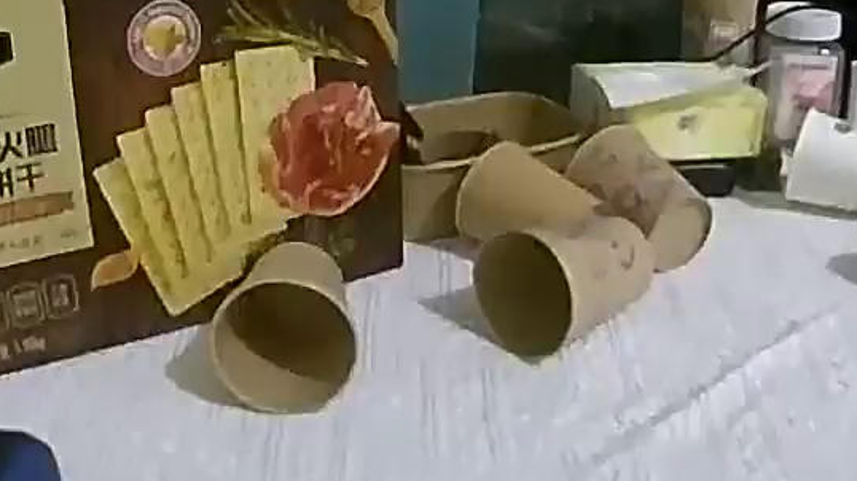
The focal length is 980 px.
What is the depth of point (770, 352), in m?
0.535
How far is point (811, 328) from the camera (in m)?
0.558
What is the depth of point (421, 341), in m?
0.557
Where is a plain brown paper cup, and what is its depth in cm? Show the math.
Pixel: (282, 344)
Opposite edges: (237, 288), (346, 381)
Size in pixels = √((346 - 237)² + (381 - 288)²) = 143 px
True size ≈ 8.0 cm
Depth = focal length × true size / size in pixels = 980 × 8.0 / 143 = 54.8 cm
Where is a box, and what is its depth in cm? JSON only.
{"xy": [86, 99], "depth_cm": 49.0}
